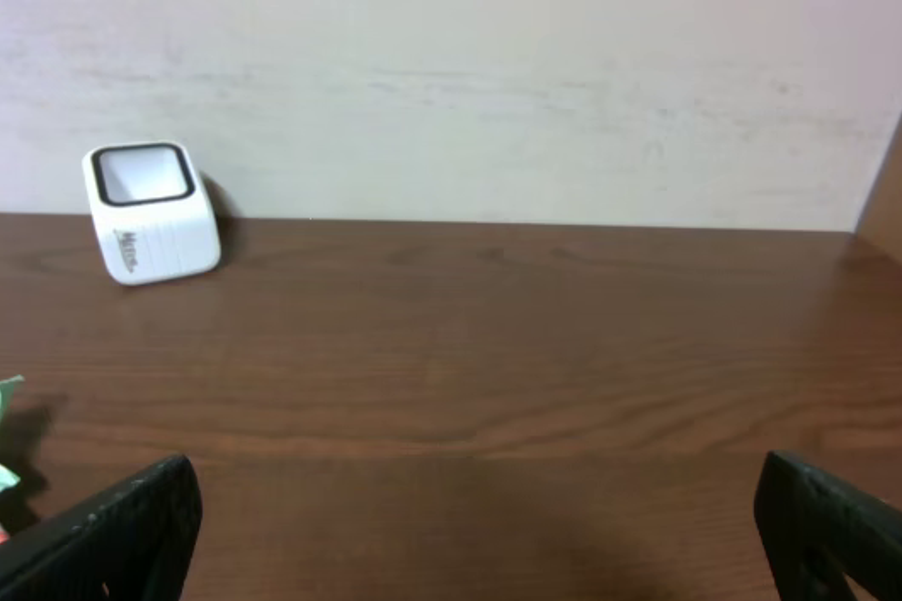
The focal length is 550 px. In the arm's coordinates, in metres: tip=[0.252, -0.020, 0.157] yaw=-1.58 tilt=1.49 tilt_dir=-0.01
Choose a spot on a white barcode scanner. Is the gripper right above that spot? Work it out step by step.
White barcode scanner: pixel (154, 215)
Spot straight below the gripper: below the picture
Error right in the picture ~ -0.257 m
Error up in the picture ~ 0.353 m
Picture right, in the arm's axes = (cos(yaw), sin(yaw)) = (cos(-1.58), sin(-1.58)) = (-0.009, -1.000)
Picture up, in the arm's axes = (-sin(yaw), cos(yaw)) = (1.000, -0.009)
Move = error right * picture right + error up * picture up = -0.257 * (-0.009, -1.000) + 0.353 * (1.000, -0.009) = (0.355, 0.254) m
New position = tip + move = (0.252, -0.020) + (0.355, 0.254) = (0.607, 0.234) m
Length of the move = sqrt(0.355**2 + 0.254**2) = 0.437 m
Lined up (within 0.02 m)? 0.437 >= 0.02, so no
